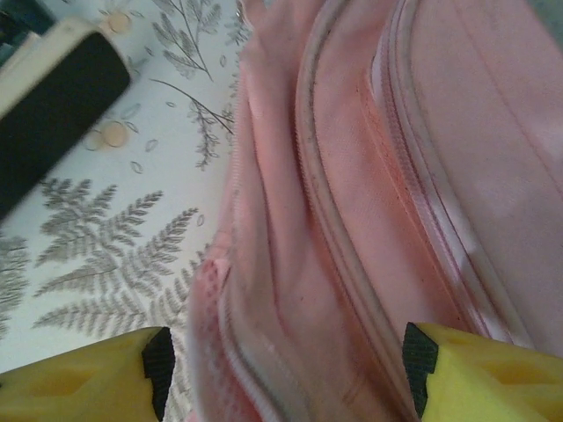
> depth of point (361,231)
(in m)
0.112
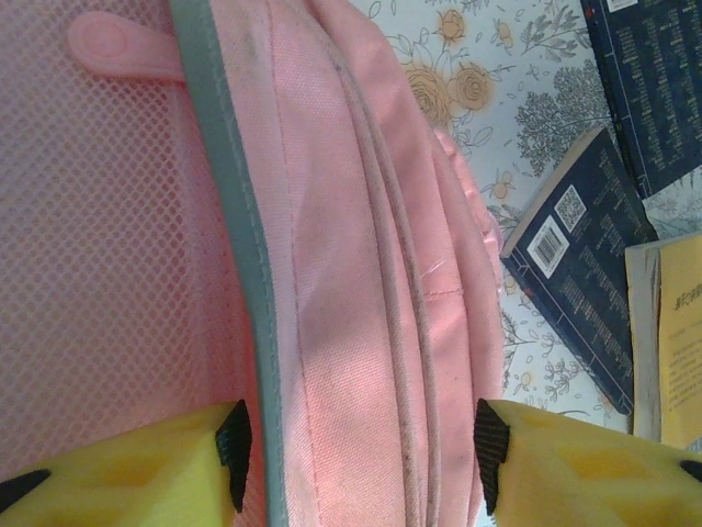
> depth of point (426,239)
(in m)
0.166
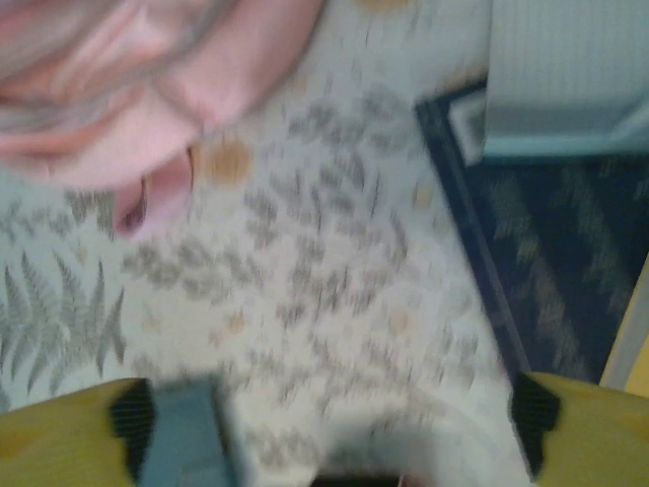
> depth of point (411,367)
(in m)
0.206
